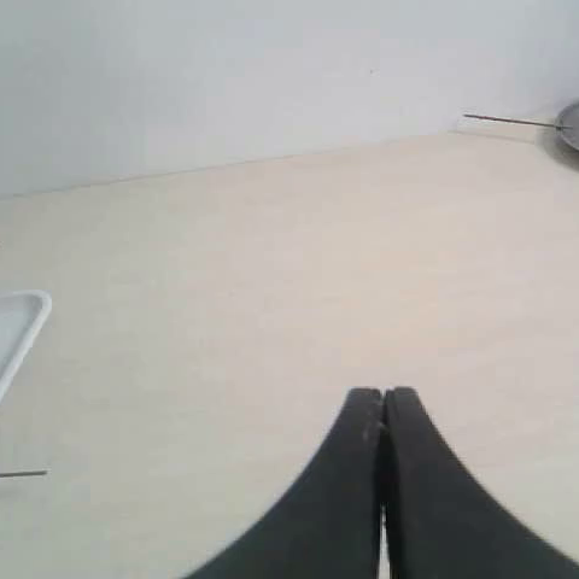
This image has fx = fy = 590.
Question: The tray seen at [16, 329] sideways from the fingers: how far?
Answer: left by 25.1 cm

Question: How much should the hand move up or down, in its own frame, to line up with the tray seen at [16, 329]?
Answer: down by 11.4 cm

